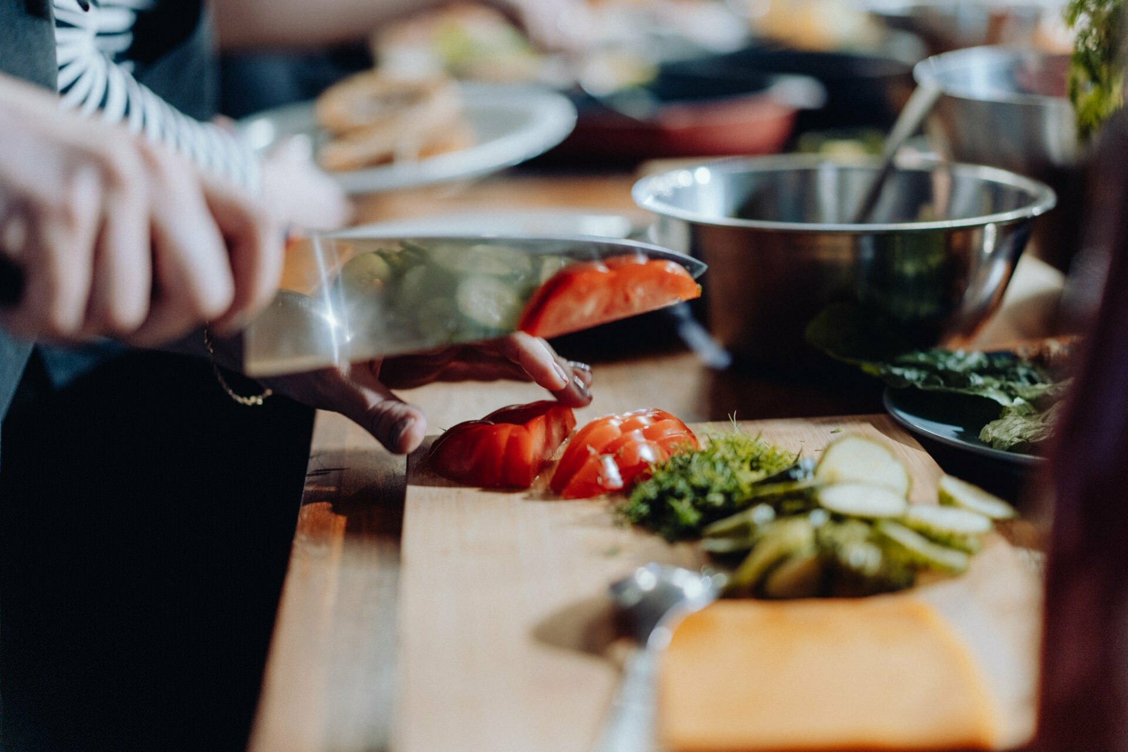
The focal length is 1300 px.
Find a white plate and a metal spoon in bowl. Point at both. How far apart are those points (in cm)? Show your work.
White plate: at (486, 114), depth ≈ 114.0 cm
Metal spoon in bowl: at (895, 143), depth ≈ 72.7 cm
Gap in the image plane ≈ 27.1 cm
Depth gap = 114.0 - 72.7 = 41.3 cm
Straight-line distance = √(gap in the image plane² + depth gap²) = √(27.1² + 41.3²) = 49.4 cm
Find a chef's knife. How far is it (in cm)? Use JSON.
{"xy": [409, 292], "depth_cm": 52.4}
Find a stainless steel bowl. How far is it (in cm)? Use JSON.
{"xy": [841, 259], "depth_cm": 62.5}
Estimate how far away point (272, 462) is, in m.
0.764
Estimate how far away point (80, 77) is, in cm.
73.4
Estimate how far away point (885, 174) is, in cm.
71.8
